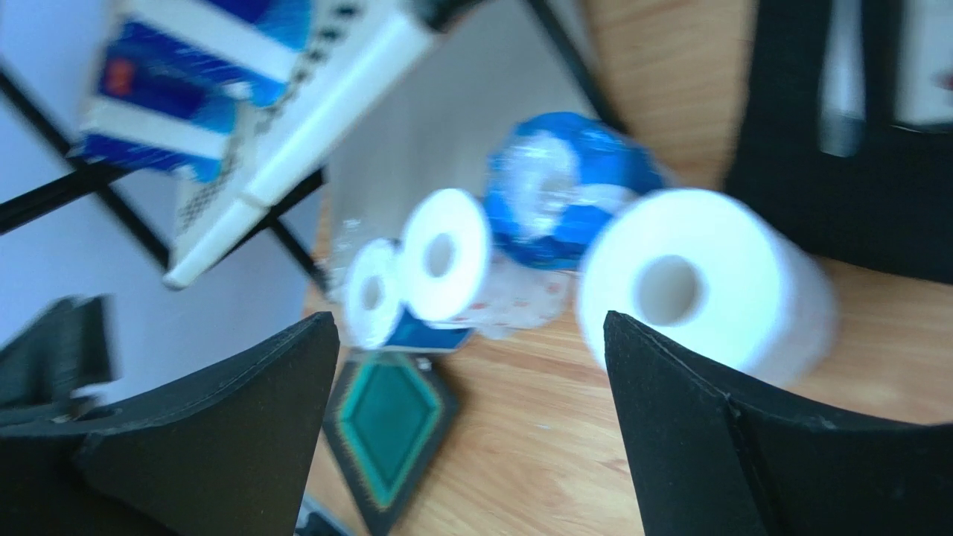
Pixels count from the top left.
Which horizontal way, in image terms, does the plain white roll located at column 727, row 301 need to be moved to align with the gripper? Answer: left
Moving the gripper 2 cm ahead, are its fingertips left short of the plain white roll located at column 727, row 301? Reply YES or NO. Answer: YES
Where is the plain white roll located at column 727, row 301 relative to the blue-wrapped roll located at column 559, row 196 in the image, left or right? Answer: right
